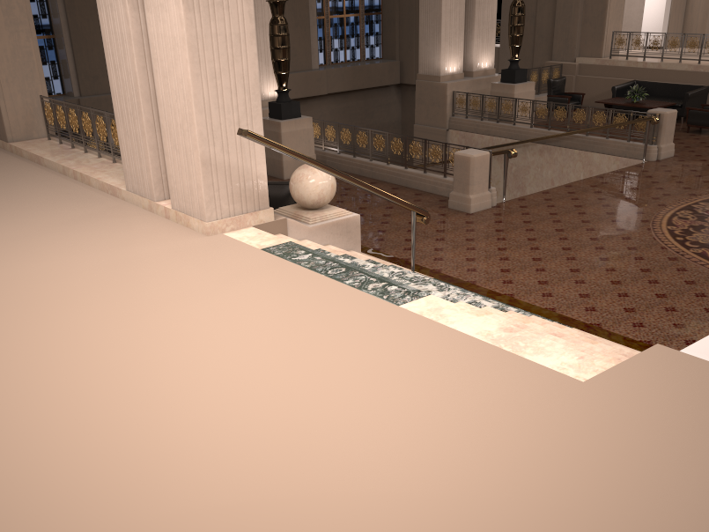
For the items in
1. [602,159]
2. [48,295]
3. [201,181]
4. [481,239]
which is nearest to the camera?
[48,295]

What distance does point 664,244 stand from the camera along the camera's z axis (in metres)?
9.78

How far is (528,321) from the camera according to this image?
5899 millimetres

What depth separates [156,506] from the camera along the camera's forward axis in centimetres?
339

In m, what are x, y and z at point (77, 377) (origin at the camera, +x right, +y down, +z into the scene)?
(-1.68, 0.67, 4.63)

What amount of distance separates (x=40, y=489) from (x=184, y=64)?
4318 millimetres

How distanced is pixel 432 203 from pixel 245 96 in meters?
5.18

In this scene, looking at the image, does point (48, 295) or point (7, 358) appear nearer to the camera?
point (7, 358)

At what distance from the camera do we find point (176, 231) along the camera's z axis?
748 centimetres

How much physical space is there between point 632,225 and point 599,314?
3.23 m

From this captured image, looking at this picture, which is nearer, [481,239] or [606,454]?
[606,454]

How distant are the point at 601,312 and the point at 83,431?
5451mm

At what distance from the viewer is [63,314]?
219 inches

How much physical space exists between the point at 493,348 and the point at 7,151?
917 cm

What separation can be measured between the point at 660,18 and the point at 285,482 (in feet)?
73.6

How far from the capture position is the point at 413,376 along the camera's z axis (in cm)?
452

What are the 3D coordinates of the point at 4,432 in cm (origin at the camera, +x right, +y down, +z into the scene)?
(-187, 88, 404)

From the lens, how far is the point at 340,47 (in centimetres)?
2481

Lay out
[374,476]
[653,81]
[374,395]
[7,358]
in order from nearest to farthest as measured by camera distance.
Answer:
[374,476] < [374,395] < [7,358] < [653,81]

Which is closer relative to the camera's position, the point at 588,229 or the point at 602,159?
the point at 588,229

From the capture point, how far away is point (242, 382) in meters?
4.51

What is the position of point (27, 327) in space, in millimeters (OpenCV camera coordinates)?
(-2278, 426, 5377)

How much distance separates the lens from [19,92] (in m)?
11.4
